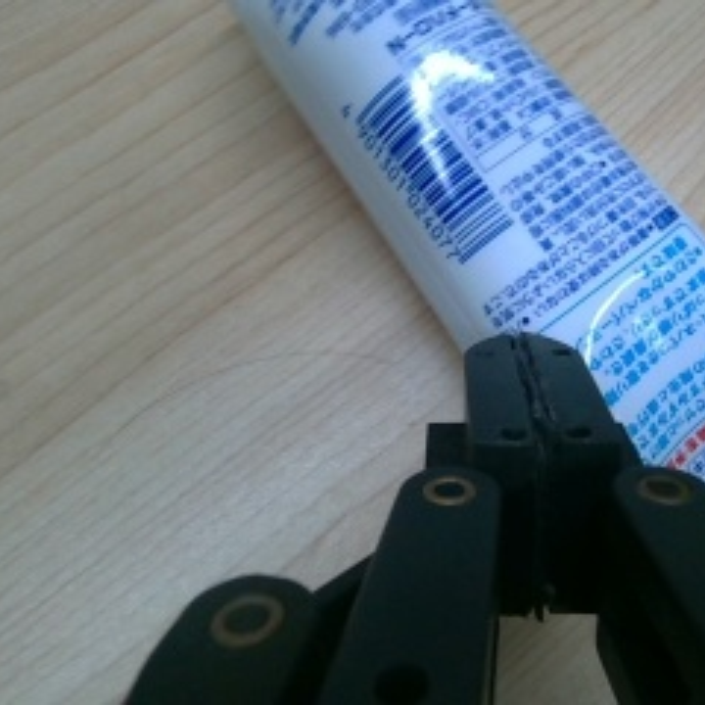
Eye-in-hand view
Question: To set a sponge in the opposite half of the image from the white toothpaste tube, should the robot put it in the right or left half?
Answer: Left

Question: If the barcode slides left in the image, does the sideways gap between it and the white toothpaste tube get smaller?
Answer: No

